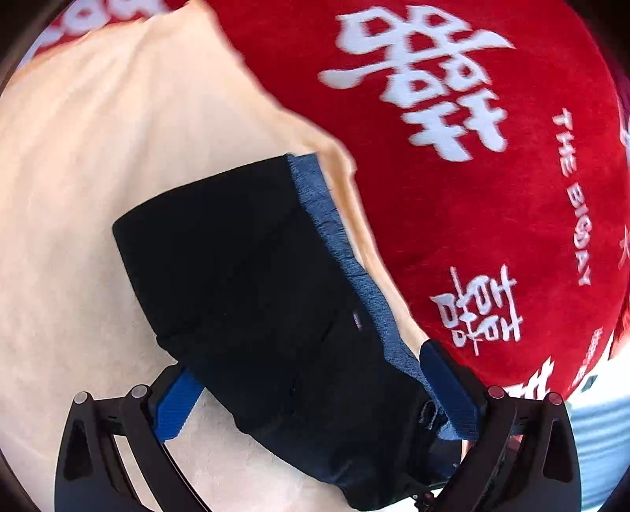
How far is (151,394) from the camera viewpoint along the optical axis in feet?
0.214

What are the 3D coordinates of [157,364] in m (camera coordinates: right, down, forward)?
(-0.097, 0.059, 0.117)

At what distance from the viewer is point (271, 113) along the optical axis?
0.220m

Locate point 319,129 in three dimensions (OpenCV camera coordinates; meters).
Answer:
(0.003, -0.142, 0.223)

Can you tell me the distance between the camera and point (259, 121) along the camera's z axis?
223 millimetres

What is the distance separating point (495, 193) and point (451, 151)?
8.1cm

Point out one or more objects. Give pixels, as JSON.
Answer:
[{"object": "drawstring knot", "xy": [428, 413]}]

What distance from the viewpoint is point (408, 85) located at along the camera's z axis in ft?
0.568

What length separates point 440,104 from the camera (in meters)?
0.179

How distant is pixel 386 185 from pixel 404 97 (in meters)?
0.098

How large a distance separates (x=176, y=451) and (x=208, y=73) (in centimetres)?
33.8

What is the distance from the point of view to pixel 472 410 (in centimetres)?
5.8

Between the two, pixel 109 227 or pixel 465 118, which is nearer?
pixel 109 227

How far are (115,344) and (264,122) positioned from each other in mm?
244

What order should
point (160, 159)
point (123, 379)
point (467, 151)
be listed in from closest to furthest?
1. point (123, 379)
2. point (160, 159)
3. point (467, 151)

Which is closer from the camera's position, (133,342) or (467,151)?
(133,342)

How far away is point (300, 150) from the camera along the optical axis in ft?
0.773

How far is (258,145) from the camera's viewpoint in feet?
0.715
